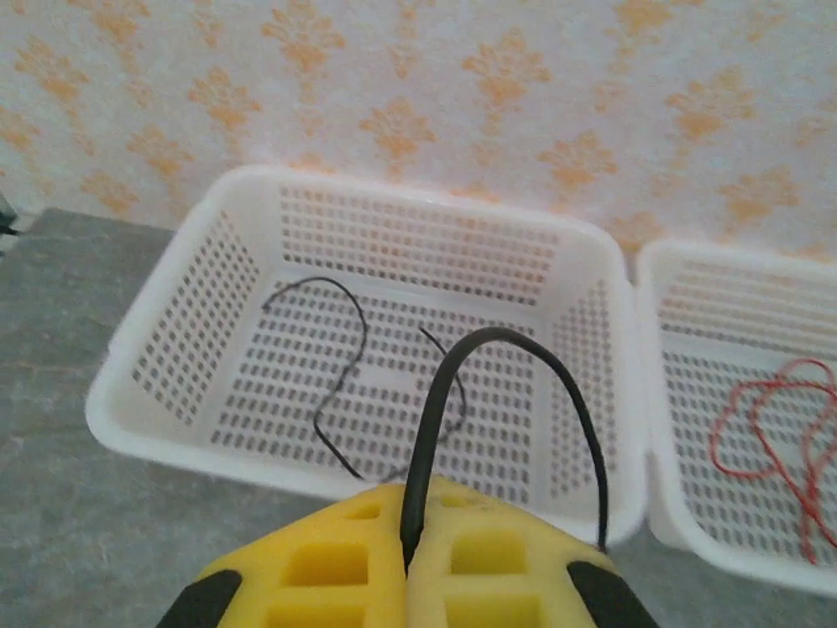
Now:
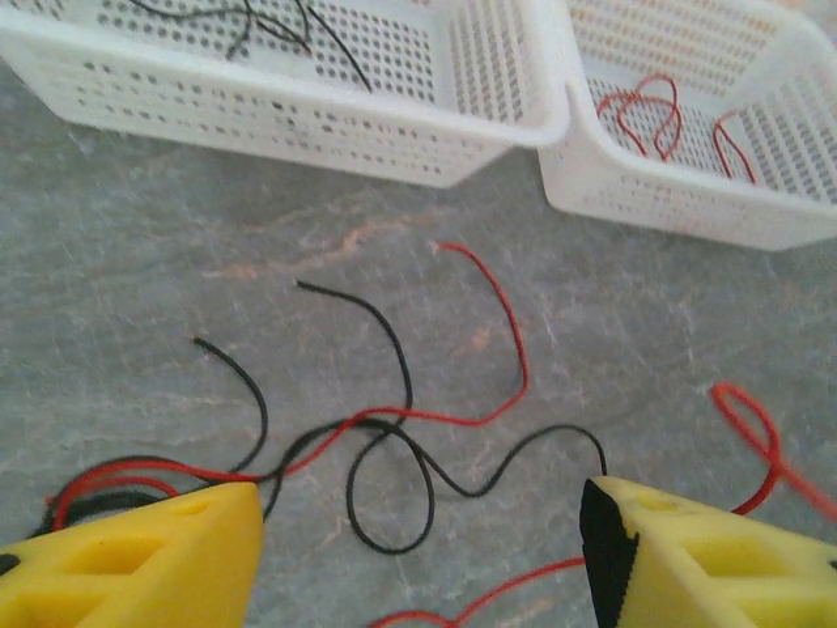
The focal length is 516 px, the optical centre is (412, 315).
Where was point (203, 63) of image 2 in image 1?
[283, 476]
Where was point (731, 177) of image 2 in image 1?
out of view
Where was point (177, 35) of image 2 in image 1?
[305, 362]
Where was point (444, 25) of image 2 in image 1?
[550, 325]
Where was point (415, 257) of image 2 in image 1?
hidden
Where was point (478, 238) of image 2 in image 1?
hidden
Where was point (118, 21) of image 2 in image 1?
[263, 354]
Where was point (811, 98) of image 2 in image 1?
out of view
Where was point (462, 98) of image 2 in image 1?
[557, 415]
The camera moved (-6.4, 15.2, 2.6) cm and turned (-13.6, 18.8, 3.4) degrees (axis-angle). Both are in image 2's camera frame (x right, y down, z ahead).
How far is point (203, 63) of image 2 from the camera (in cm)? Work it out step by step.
In image 1: (283, 476)
Lens distortion: small
Corrected for the turn = (283, 476) rotated by (13.6, -18.8, -3.4) degrees = (99, 375)
Parallax in y = 375 - 63 = 312 px
Pixels from centre = 375 - 315 = 60 px
Depth = (focal length · move down - pixels from centre · move ahead) / parallax = (516 · 15.2 - 60 · 2.6) / 312 = (7843.2 - 156) / 312 = 7687.2 / 312 = 24.6 cm
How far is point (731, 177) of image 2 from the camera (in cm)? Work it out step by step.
In image 1: out of view, so can't triangulate
Depth ≈ 53.0 cm
